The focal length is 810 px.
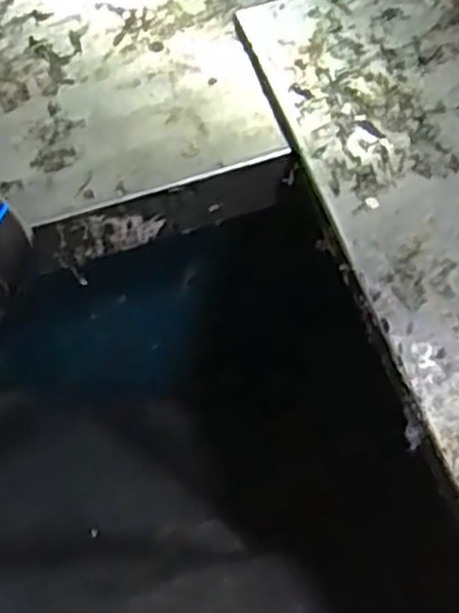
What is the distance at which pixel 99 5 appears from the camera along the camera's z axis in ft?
1.479

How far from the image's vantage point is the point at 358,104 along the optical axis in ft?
1.300

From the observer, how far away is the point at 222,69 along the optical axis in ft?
1.379

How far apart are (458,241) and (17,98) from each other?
0.235m

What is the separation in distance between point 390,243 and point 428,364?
0.059 meters

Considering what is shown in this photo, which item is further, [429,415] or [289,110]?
[289,110]

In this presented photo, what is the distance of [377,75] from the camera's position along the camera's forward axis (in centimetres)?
40.5

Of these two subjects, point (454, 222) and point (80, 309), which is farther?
point (80, 309)

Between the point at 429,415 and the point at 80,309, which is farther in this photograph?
the point at 80,309

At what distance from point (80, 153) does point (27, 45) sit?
0.276ft

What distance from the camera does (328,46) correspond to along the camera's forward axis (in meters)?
0.417

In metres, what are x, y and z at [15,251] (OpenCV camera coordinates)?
(-0.065, -0.017, 0.248)

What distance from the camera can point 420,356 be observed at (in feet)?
1.091

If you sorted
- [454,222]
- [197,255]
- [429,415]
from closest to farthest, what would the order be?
1. [429,415]
2. [454,222]
3. [197,255]

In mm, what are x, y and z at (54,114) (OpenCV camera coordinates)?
(-89, -98, 412)

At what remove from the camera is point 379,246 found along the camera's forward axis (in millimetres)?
358

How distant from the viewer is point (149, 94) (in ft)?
1.367

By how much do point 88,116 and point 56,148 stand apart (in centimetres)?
2.5

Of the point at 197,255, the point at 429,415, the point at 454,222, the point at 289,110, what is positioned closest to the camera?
the point at 429,415

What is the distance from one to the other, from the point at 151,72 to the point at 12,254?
208 mm

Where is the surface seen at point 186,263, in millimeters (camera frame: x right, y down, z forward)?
(-29, -29, 549)

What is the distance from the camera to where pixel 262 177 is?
40.2 centimetres

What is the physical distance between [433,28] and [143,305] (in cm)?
26.4
